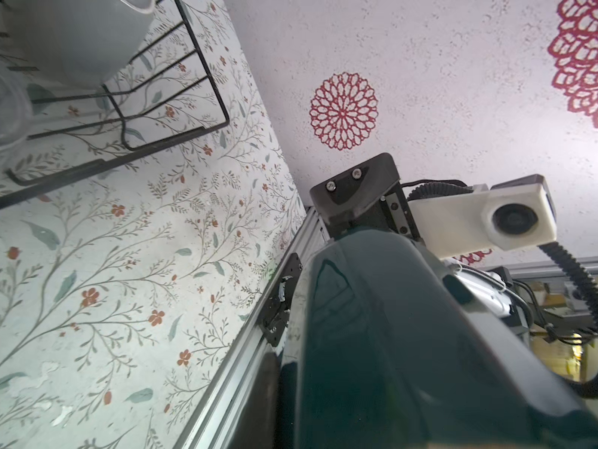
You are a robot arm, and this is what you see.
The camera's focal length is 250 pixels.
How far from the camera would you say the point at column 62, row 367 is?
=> It's roughly 21.1 cm from the lens.
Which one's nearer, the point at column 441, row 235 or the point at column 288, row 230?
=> The point at column 441, row 235, by the look of it.
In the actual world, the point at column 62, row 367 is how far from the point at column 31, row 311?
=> It's about 5.2 cm.
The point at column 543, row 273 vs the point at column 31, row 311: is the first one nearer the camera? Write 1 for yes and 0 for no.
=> 0
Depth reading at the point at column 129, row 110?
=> Somewhere near 30.6 cm.
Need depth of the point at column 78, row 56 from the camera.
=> Roughly 20.7 cm from the viewpoint.
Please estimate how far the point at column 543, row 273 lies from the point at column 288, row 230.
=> Around 63.8 cm.
